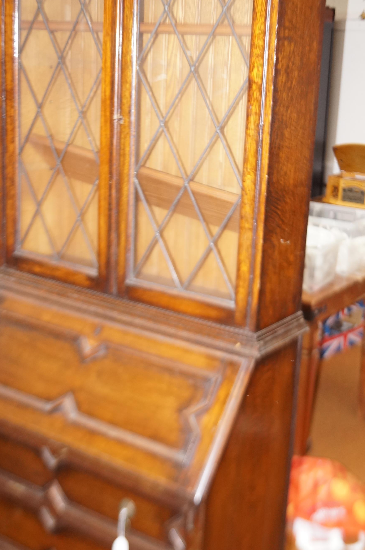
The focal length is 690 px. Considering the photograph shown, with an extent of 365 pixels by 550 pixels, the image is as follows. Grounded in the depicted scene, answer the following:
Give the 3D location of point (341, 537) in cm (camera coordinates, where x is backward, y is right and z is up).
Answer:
(-263, 59, -97)

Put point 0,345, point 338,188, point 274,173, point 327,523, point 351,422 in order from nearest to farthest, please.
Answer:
point 274,173 → point 0,345 → point 327,523 → point 351,422 → point 338,188

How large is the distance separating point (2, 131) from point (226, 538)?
1234mm

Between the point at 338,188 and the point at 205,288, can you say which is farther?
the point at 338,188

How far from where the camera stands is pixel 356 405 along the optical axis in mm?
3675

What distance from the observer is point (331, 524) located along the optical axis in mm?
2705

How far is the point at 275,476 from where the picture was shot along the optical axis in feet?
6.27

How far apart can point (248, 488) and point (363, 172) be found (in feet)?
13.1

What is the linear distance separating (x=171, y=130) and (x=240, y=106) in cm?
20

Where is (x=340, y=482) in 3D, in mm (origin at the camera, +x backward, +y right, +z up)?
(-2874, 641, -839)

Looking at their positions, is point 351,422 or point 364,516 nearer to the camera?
point 364,516

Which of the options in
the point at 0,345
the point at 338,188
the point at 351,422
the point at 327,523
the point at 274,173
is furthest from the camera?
the point at 338,188

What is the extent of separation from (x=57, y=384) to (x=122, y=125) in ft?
2.25

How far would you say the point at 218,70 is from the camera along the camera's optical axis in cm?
158

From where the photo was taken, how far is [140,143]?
1.72m

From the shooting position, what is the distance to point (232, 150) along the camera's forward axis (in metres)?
1.60

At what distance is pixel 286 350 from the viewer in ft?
5.93

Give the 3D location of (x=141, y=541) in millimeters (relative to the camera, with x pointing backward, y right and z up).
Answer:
(-1642, -96, -619)

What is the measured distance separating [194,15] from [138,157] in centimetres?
37

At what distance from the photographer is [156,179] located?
68.1 inches

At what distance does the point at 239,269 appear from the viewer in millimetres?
1632

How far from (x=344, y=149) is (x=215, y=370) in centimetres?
403

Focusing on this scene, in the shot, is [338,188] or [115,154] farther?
[338,188]
